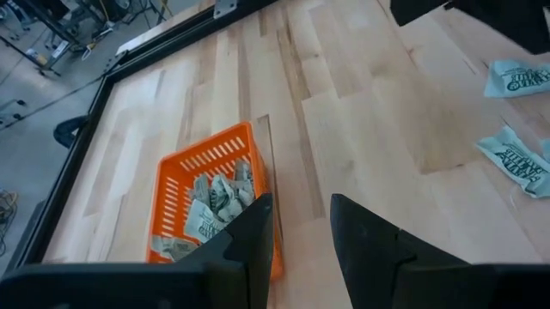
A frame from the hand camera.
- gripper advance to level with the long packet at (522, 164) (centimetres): 9
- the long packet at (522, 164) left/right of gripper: right
